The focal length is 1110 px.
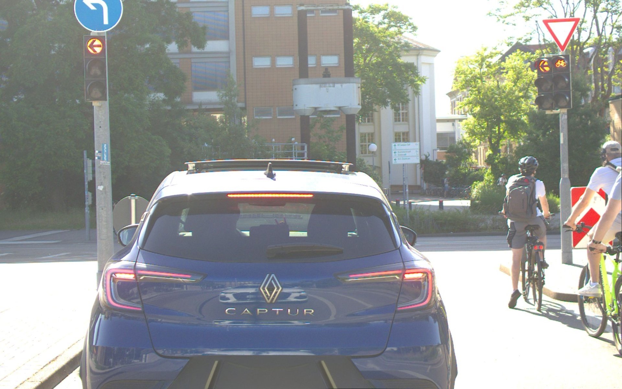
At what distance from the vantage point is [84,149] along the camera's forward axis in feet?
170

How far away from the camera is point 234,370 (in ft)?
15.9

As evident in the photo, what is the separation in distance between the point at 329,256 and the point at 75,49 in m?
48.4

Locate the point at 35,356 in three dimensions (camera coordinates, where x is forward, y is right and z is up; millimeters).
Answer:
(8843, -2179, -1311)

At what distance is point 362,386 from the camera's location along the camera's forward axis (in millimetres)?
4890

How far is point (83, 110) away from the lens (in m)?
52.8

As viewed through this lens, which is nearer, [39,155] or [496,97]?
[39,155]

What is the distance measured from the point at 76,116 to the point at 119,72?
10.7 ft

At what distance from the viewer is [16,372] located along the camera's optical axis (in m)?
7.99

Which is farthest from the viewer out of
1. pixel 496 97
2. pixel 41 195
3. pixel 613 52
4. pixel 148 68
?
pixel 496 97

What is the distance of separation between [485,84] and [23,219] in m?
37.8

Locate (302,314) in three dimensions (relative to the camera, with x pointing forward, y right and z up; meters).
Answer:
(4.88, -0.03, -0.54)

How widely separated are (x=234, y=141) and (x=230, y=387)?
36398mm

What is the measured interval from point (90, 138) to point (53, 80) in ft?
11.8

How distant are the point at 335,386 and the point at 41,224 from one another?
47.8m

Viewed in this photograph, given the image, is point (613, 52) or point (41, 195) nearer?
point (41, 195)

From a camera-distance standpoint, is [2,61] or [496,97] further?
[496,97]

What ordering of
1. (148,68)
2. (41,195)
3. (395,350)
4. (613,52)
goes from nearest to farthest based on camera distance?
(395,350)
(148,68)
(41,195)
(613,52)

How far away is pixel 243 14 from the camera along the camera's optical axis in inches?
3122

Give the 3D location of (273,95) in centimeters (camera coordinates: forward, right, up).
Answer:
(7954, -253, 677)

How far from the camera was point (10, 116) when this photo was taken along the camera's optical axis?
49886mm

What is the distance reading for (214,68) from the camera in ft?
261

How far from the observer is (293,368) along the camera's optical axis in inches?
190
